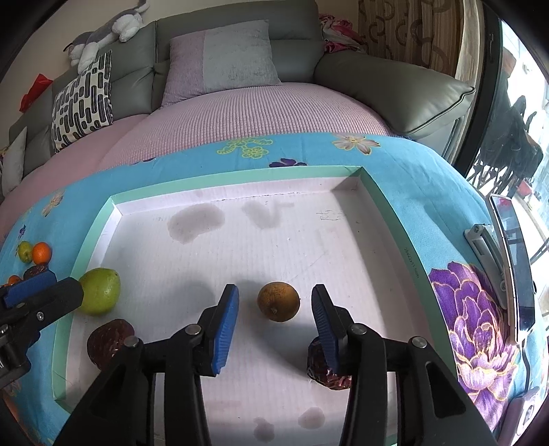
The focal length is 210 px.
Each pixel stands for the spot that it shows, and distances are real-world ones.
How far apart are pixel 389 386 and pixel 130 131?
2.344 ft

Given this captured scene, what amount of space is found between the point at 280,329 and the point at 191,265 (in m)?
0.09

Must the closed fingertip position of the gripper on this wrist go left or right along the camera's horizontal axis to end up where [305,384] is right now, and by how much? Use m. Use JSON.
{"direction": "right", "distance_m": 0.019}

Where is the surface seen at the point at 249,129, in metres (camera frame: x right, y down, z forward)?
(-0.042, -0.192, 0.344)

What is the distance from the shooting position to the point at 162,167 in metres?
0.27

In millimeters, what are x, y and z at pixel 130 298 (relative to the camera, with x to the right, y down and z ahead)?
(-121, 53, 143)

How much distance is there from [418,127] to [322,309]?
47.0 centimetres

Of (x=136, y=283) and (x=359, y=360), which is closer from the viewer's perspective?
(x=359, y=360)

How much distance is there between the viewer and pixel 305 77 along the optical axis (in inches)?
26.33

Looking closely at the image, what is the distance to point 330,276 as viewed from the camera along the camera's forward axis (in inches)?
6.04

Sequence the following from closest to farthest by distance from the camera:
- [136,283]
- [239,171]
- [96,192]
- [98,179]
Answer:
[136,283], [239,171], [96,192], [98,179]

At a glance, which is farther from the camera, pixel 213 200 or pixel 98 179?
pixel 98 179

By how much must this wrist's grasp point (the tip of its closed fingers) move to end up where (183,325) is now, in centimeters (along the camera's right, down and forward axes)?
(-6.5, 2.7, 0.2)

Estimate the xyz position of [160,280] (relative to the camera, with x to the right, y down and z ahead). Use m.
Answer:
(-0.093, 0.037, 0.154)

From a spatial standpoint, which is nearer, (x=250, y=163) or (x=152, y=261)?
(x=152, y=261)

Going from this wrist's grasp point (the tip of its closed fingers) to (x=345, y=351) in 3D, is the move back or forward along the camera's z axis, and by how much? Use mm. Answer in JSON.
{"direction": "back", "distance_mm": 62}

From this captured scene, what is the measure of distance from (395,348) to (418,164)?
0.30 metres

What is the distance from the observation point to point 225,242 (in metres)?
0.18

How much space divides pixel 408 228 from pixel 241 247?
16.0 centimetres

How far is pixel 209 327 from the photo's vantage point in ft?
0.26

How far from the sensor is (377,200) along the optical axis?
17.8 centimetres

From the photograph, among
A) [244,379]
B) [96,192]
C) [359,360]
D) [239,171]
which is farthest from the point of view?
[96,192]

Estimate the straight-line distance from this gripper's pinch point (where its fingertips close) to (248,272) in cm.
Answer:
3.6

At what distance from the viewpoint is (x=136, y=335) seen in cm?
12.3

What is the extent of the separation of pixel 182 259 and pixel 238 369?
0.10 m

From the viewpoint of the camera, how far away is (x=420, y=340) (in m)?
0.06

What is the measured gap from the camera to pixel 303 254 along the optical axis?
0.548 feet
